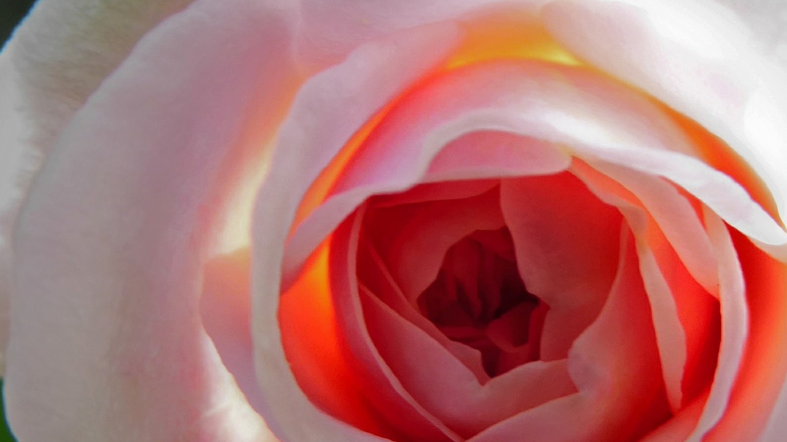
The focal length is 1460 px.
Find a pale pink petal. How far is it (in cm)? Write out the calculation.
Location: (529, 116)
Opposite edges: (295, 146), (740, 186)
Apparent span = sqrt((740 - 295)^2 + (186 - 146)^2) = 447 px
Physical span ≈ 3.7 cm
Depth = focal length * physical span / apparent span = 1460 * 3.7 / 447 = 12.1 cm
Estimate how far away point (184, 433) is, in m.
0.13
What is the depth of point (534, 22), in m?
0.13
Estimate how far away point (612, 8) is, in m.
0.12
